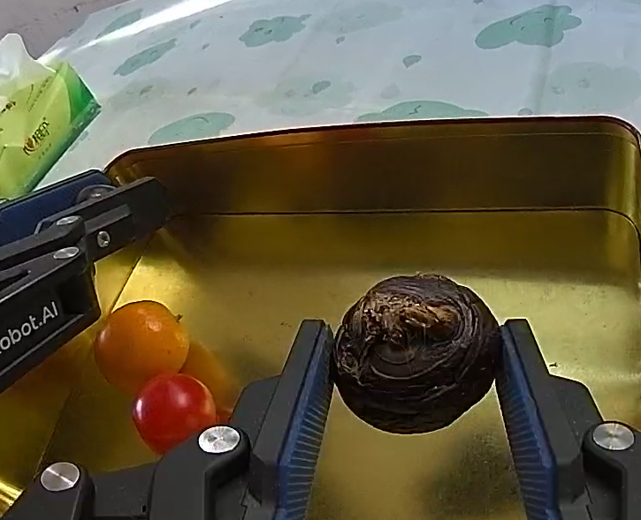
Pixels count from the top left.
(1) How far away from the viewer does pixel <201, 413> sit in cm? Reply in plain English.
Solution: Close to 18.3 cm.
(2) What's the depth of pixel <611, 161> in this frame in cm? Reply in plain English.
Solution: Roughly 16.5 cm.
(3) Compute the depth of pixel <352, 149> in camera coordinates. [cm] Reply in plain English.
Solution: That's 21.0 cm.
(4) How much farther from the viewer is pixel <251, 202> than pixel <476, 416> in cm? Reply in plain English.
Solution: by 9.4 cm
